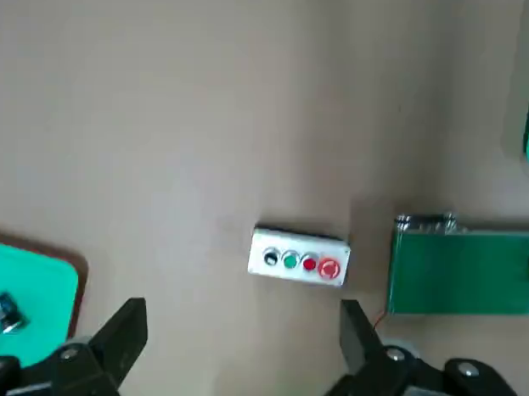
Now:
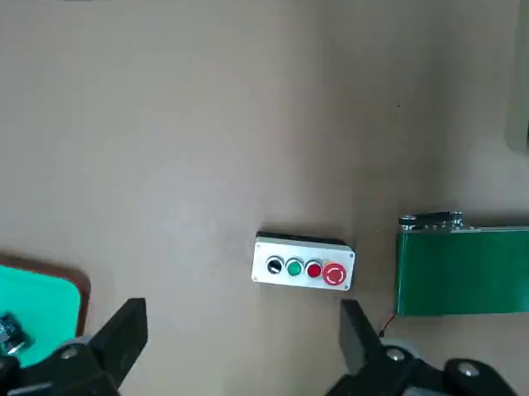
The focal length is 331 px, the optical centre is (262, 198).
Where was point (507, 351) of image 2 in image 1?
[493, 354]
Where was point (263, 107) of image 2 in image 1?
[267, 101]
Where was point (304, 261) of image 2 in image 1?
[300, 255]
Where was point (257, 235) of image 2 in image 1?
[255, 227]
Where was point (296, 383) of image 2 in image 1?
[286, 376]
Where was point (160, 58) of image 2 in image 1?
[168, 48]
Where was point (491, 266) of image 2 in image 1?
[482, 269]
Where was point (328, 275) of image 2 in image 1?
[322, 269]
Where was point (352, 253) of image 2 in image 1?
[348, 249]
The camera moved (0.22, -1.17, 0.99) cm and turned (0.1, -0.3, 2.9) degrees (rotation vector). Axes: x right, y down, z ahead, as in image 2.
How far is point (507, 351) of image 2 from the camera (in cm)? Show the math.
Match in image 1: (493, 354)
Lens distortion: small
Without the rotation = (493, 354) rotated by (-0.1, 0.3, -2.9) degrees = (503, 343)
Disparity in y = 343 - 351 = -8 px, too small to triangulate
Depth by eye ≈ 66.4 cm
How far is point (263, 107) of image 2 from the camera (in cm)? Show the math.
Match in image 1: (267, 101)
Lens distortion: small
Without the rotation = (267, 101) rotated by (-0.1, 0.3, -2.9) degrees = (264, 101)
Disparity in y = 101 - 107 = -6 px, too small to triangulate
Depth by eye ≈ 57.9 cm
